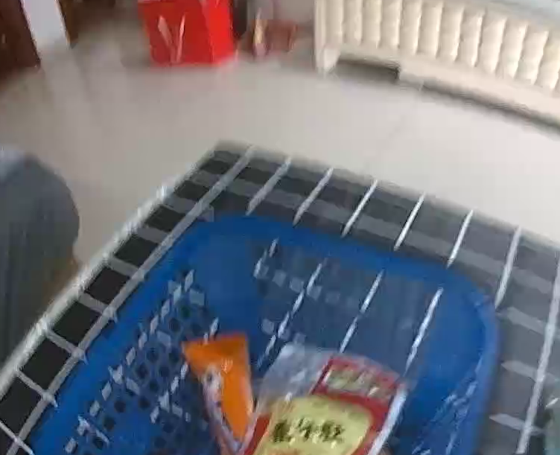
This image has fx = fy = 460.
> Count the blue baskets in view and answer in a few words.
One blue basket
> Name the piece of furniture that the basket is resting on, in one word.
Table
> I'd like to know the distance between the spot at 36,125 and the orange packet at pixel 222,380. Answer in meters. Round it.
1.95
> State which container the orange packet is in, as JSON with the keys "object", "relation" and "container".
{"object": "orange packet", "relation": "in", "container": "blue basket"}
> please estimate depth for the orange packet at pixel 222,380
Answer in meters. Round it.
0.26
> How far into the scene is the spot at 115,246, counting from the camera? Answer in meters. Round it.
0.45
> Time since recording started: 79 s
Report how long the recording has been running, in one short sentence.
The recording has been running for 79 s.
